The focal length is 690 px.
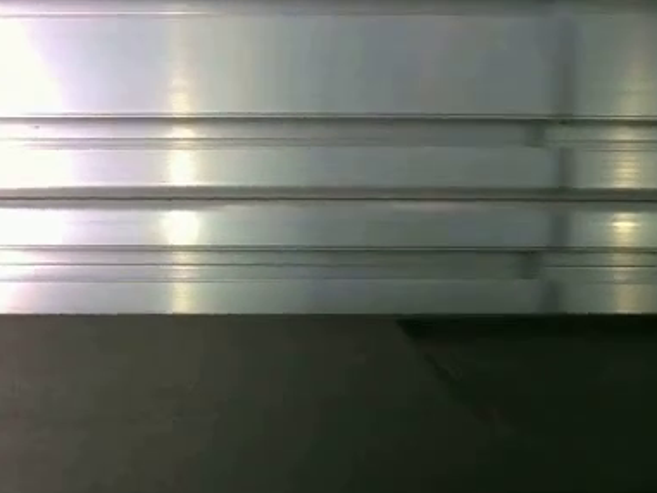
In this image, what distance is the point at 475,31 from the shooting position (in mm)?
219

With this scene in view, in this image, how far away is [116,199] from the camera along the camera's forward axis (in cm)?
23.6

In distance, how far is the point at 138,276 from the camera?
24.2 cm

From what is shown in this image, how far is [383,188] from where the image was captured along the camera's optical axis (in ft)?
0.77

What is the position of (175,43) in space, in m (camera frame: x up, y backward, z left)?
(0.063, -0.218, 0.048)

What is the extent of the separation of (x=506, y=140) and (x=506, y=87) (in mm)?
18

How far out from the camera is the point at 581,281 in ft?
0.74

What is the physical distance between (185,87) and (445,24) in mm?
84

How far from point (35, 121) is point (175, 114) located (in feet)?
0.15

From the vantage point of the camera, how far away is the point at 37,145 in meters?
0.23

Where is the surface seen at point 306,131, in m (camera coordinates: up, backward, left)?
(0.037, -0.227, 0.007)

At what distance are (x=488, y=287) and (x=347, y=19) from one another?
9.7cm

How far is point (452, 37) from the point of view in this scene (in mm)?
218

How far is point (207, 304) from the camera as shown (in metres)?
0.24

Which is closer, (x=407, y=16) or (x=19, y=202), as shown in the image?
(x=407, y=16)

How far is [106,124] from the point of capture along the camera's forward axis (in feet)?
0.74

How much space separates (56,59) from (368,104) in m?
0.10

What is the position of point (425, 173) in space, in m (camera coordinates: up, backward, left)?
(0.025, -0.234, -0.033)

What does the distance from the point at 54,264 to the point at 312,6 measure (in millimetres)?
125
